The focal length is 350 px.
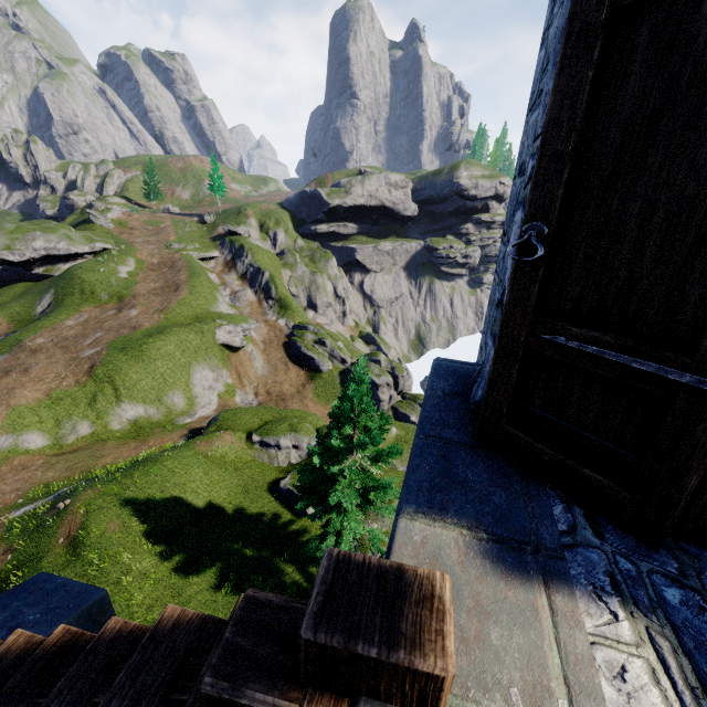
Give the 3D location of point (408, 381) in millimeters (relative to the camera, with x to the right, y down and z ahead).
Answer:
(6855, 3531, 44312)

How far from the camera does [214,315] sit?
141ft

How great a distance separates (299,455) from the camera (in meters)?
28.0

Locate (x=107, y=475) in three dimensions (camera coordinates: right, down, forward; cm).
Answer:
(-1543, 766, 2219)

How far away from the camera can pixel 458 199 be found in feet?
238

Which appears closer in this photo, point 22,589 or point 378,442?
point 22,589

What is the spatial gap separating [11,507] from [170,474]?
31.9 feet

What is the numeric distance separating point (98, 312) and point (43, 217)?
51038 millimetres

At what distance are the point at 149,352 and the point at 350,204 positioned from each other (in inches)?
1938

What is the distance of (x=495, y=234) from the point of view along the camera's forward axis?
7806cm

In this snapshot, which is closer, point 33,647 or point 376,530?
point 33,647

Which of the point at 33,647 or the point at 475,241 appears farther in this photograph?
the point at 475,241

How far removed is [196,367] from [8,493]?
16.6 meters

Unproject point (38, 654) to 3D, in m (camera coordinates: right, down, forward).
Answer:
(-1.42, 1.36, 1.60)

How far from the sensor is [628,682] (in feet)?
3.05

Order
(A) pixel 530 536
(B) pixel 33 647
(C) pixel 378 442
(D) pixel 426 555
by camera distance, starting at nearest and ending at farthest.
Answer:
(D) pixel 426 555 < (A) pixel 530 536 < (B) pixel 33 647 < (C) pixel 378 442

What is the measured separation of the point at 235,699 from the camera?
914 millimetres

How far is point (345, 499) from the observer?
14.6m

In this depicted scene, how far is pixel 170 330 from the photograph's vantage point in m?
35.8

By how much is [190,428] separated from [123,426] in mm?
5414

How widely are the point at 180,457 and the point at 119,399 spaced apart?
1245 cm

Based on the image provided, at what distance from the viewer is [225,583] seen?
55.8 ft

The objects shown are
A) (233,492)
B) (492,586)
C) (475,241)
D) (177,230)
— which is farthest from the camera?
(475,241)
